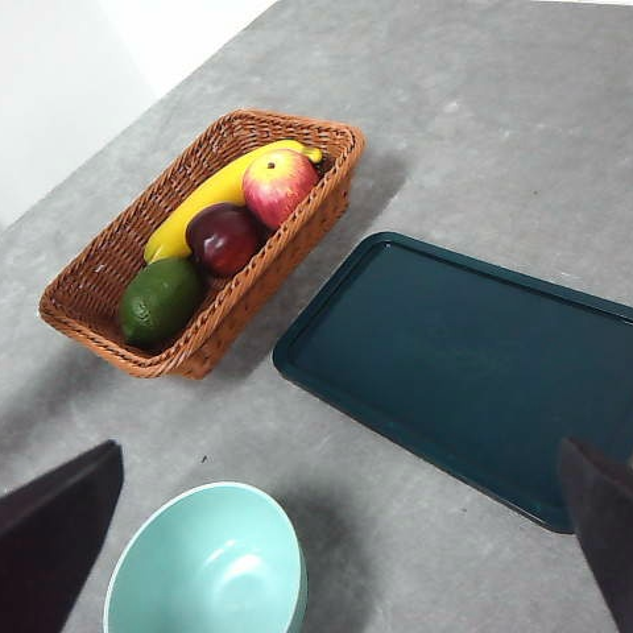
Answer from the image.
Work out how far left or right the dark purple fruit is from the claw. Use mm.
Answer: left 103
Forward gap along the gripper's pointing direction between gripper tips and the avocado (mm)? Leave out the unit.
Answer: 359
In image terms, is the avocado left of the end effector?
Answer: yes
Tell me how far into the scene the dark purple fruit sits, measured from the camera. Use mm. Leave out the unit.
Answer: 512
